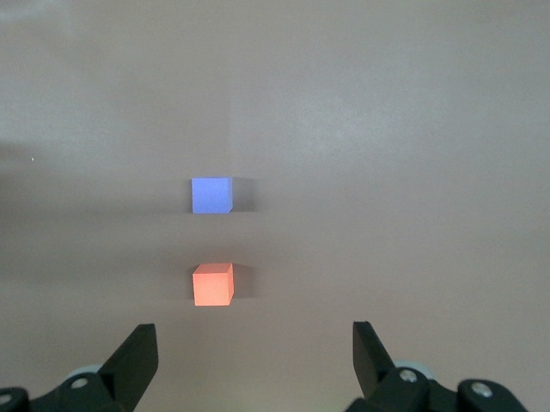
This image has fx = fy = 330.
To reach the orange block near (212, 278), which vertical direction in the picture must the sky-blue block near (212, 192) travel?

Down

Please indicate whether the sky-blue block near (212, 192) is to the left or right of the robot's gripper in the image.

Left

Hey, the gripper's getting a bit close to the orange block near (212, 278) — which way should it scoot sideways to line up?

Left

